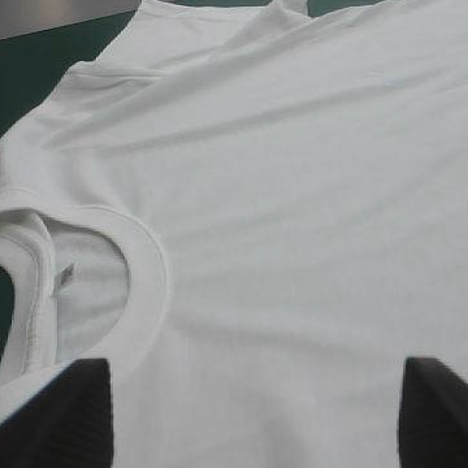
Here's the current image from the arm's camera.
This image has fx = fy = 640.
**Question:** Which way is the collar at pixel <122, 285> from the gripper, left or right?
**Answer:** Easy: left.

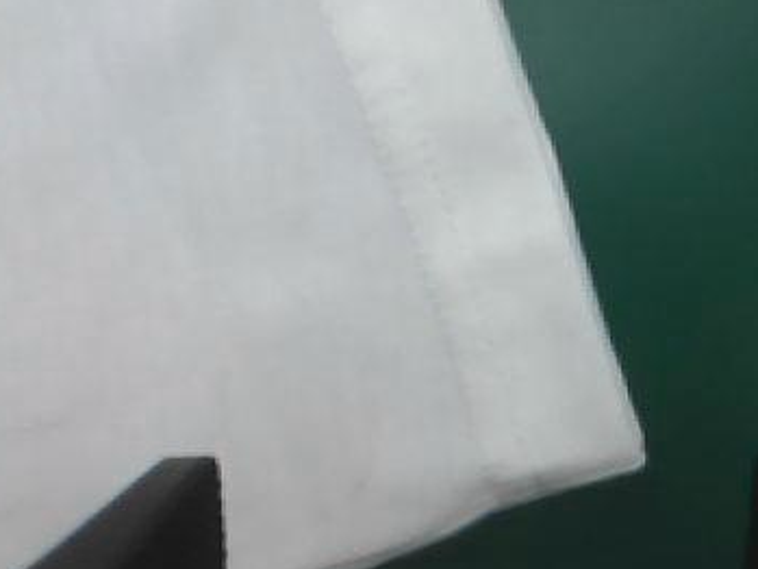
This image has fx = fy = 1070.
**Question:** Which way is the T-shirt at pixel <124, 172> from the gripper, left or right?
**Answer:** Easy: left.

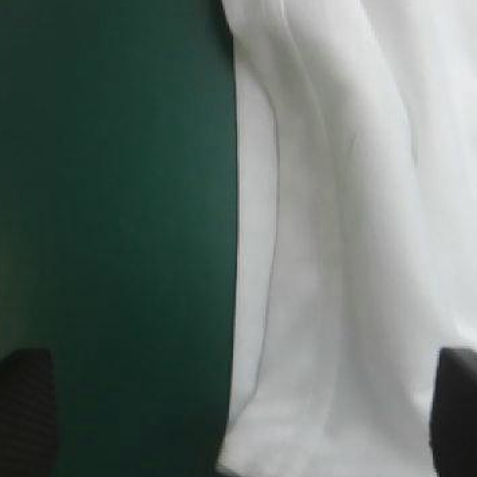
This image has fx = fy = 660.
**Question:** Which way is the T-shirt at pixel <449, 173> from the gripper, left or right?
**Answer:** Easy: right.

